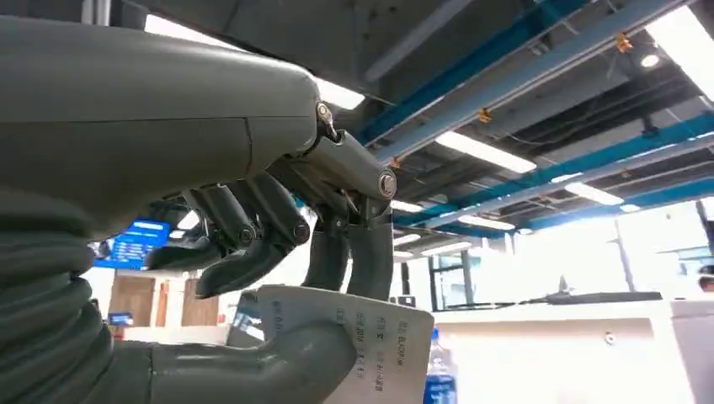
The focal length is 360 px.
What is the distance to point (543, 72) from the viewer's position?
7.881ft

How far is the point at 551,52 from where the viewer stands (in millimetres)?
2367

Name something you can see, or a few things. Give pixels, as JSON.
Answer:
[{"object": "white card", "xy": [371, 345]}]

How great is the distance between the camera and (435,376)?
1.528 ft

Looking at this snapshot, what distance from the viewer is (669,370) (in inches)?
13.30

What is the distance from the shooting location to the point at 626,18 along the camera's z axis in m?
2.04
